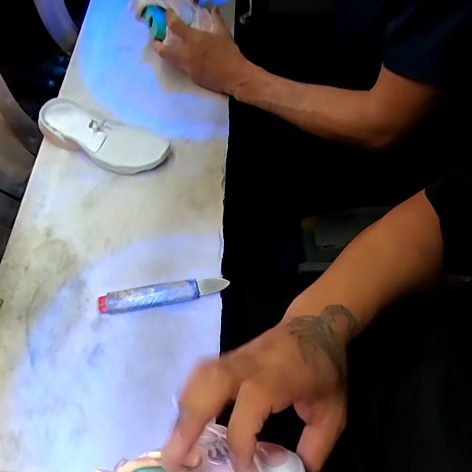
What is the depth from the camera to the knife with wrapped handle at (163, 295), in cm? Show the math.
Opposite edges: (97, 305), (229, 283)
Real size across the line of sight ≈ 17.5 cm
Size in the image = √((229 − 97)² + (305 − 283)²) = 134 px
Focal length ≈ 370 px
Depth = focal length × real size ÷ size in the image = 370 × 17.5 ÷ 134 = 48.3 cm
